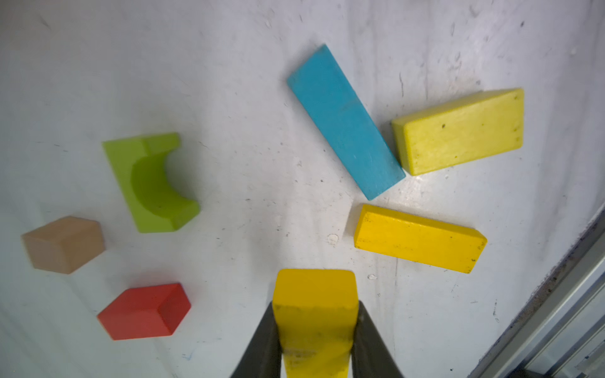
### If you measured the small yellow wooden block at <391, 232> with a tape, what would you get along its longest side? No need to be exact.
4 in.

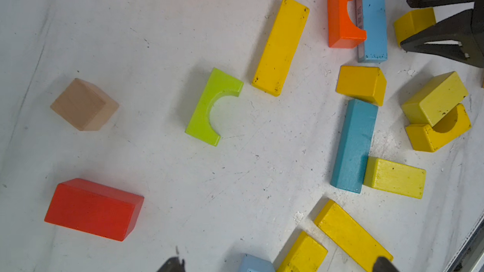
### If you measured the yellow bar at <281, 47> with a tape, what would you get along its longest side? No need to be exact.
4 in.

